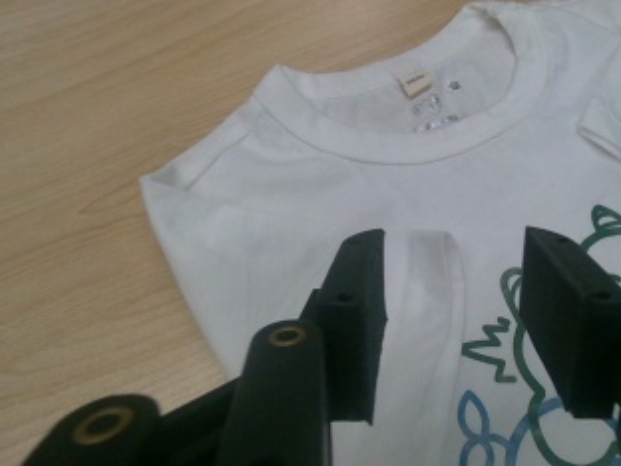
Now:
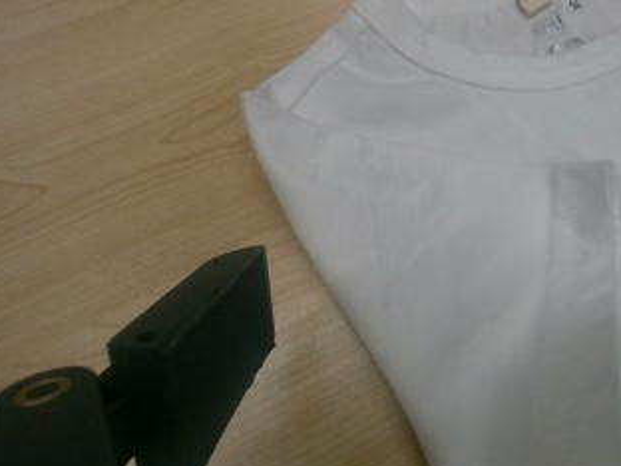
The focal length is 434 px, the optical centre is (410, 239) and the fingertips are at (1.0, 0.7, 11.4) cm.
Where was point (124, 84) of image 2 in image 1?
[53, 162]
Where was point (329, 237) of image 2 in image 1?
[211, 296]
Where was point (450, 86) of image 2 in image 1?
[333, 162]
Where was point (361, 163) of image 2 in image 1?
[244, 233]
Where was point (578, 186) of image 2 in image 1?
[427, 251]
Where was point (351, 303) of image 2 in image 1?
[221, 352]
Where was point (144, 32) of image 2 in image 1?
[75, 116]
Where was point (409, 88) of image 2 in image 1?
[297, 164]
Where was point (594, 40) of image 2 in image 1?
[464, 118]
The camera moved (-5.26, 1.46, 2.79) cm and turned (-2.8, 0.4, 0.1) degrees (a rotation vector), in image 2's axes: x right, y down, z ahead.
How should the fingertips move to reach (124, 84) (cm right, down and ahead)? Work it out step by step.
In image 1: (53, 162)
Lens distortion: small
Corrected for the turn = (53, 162) rotated by (2.8, -0.4, -0.1) degrees = (44, 140)
Parallax in x = 44 - 124 = -80 px
Pixels from centre = 44 - 410 = -366 px
Depth = (focal length * move right - pixels from centre * move ahead) / parallax = (434 * (-5.26) - (-366) * 2.79) / (-80) = (-2282.84 - (-1021.14)) / (-80) = -1261.7 / (-80) = 15.8 cm
Right of the camera ~ -10.6 cm
Down from the camera ~ -5.7 cm
Offset = (right, down, depth) - fingertips = (-10.6, -5.7, 15.8) - (1.0, 0.7, 11.4) = (-11.6, -6.4, 4.4) cm
Between the fingers? no
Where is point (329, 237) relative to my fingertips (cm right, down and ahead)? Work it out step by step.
In image 1: (211, 296)
Lens distortion: small
Corrected for the turn = (211, 296) rotated by (2.8, -0.4, -0.1) degrees = (208, 275)
Parallax in x = 208 - 329 = -121 px
Pixels from centre = 208 - 410 = -202 px
Depth = (focal length * move right - pixels from centre * move ahead) / parallax = (434 * (-5.26) - (-202) * 2.79) / (-121) = (-2282.84 - (-563.58)) / (-121) = -1719.26 / (-121) = 14.2 cm
Right of the camera = (x - centre x) * depth / focal length = (329 - 410) * 14.2 / 434 = -2.7 cm
Down from the camera = (y - centre y) * depth / focal length = (237 - 239) * 14.2 / 434 = -0.1 cm
Offset = (right, down, depth) - fingertips = (-2.7, -0.1, 14.2) - (1.0, 0.7, 11.4) = (-3.7, -0.8, 2.8) cm
Between the fingers? no
